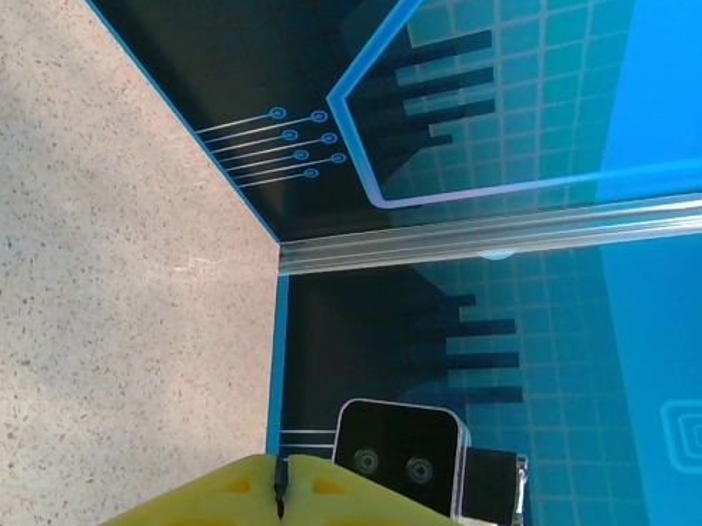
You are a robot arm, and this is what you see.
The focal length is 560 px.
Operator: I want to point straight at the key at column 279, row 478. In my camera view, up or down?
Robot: Up
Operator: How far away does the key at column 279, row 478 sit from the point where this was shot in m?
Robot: 0.081 metres
